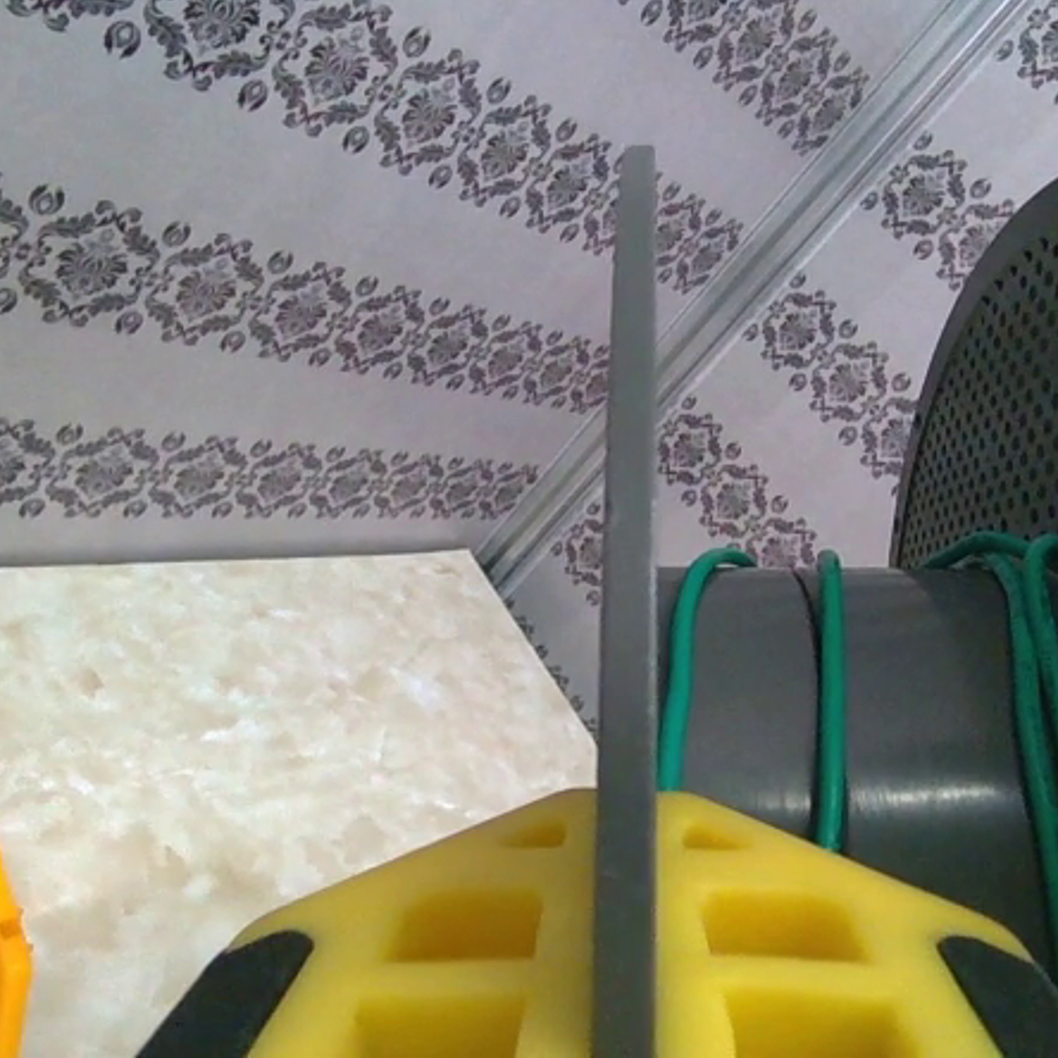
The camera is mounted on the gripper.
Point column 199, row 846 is 0.0 centimetres above the table.
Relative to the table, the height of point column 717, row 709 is 39.2 centimetres.
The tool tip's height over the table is 39.0 centimetres.
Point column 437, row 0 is 38.6 centimetres above the table.
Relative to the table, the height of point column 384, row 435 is 11.9 centimetres.
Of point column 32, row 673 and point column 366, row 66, point column 32, row 673 is lower.
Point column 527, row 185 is 32.5 centimetres above the table.
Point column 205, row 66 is 31.2 centimetres above the table.
